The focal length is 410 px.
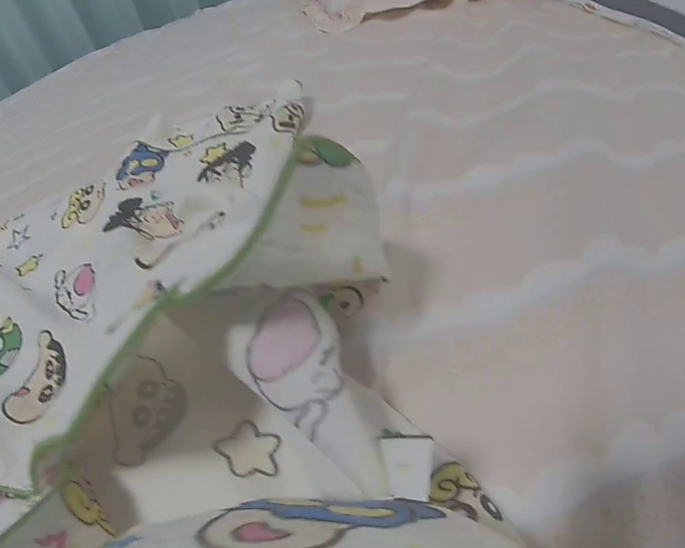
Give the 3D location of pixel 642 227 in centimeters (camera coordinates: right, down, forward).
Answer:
(14.7, -2.7, 18.4)

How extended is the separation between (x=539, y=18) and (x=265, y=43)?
1.118 feet

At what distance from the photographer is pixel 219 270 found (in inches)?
3.88

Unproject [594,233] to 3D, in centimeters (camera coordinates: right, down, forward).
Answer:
(11.7, -2.2, 18.2)

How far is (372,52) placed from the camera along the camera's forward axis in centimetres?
41.1

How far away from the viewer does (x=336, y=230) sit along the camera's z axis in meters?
0.120

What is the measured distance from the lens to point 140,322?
3.94 inches

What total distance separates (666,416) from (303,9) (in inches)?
27.41

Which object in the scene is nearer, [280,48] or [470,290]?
[470,290]

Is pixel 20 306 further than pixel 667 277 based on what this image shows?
Yes

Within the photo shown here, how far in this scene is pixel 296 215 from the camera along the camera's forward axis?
11.0 cm

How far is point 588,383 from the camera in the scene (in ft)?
0.435

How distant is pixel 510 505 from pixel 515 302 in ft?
0.265

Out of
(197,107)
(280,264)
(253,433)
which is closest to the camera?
(280,264)

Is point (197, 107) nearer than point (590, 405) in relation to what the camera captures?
No

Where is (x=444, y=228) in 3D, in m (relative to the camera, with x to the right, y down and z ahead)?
(0.049, -0.022, 0.199)

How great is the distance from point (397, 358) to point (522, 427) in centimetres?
5.2

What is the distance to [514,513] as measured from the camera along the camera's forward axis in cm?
10.9

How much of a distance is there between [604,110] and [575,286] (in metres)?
0.184

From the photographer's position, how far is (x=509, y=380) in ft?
0.463

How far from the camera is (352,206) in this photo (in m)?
0.124

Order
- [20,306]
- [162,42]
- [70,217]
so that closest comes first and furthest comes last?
[20,306] < [70,217] < [162,42]

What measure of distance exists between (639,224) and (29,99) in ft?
3.768
